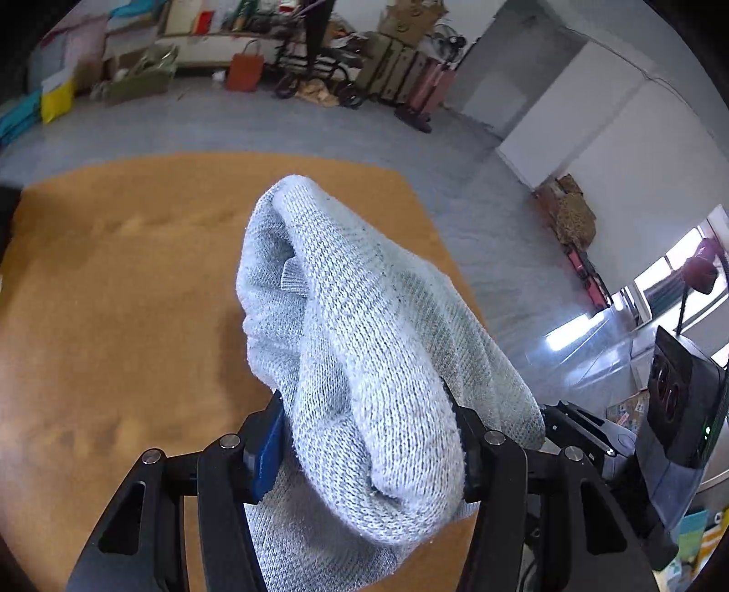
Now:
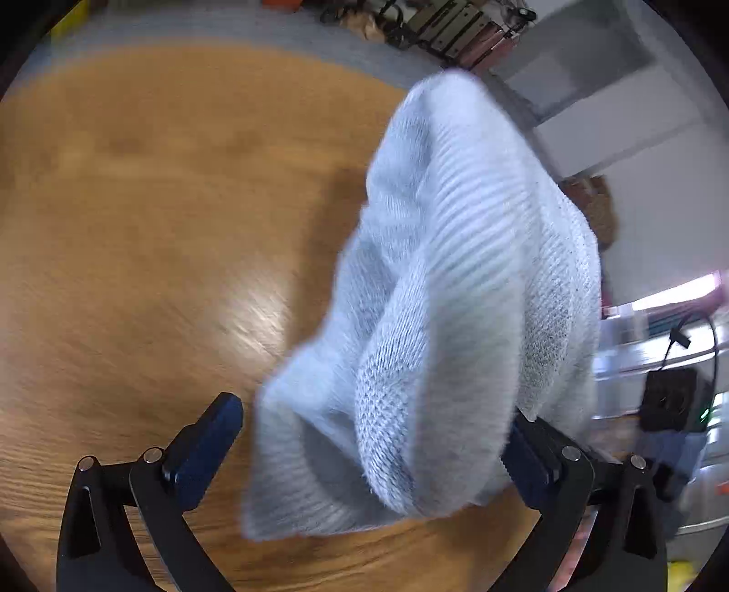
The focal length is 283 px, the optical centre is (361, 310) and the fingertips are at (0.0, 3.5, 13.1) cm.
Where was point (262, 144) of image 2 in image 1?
[233, 215]
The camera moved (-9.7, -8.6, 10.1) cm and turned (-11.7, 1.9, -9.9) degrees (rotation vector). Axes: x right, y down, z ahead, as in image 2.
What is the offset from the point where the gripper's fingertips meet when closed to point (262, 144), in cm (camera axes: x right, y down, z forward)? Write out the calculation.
Match in image 1: (233, 215)
Lens distortion: too large to triangulate
Depth by eye ~ 19.8 cm
Right of the camera ~ -8.4 cm
Down from the camera ~ -14.1 cm
From the fingertips = (right, down, depth) - fingertips = (-8.4, -14.1, 19.8) - (0.0, 3.5, 13.1) = (-8.4, -17.6, 6.7) cm
Between the fingers? no
